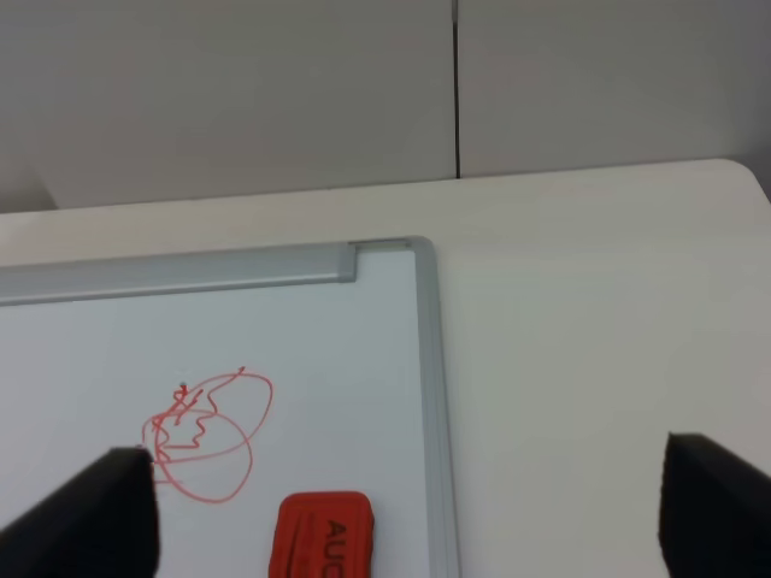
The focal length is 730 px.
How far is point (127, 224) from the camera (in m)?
0.705
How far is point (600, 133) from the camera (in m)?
0.675
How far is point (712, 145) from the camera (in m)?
0.686
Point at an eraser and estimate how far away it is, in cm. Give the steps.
Location: (324, 536)
Endpoints: (274, 534), (372, 534)
Size in pixels = 372 - 274 = 98 px
Physical size ~ 5.9 cm
Distance = focal length * physical size / size in pixels = 730 * 5.9 / 98 = 43.9 cm
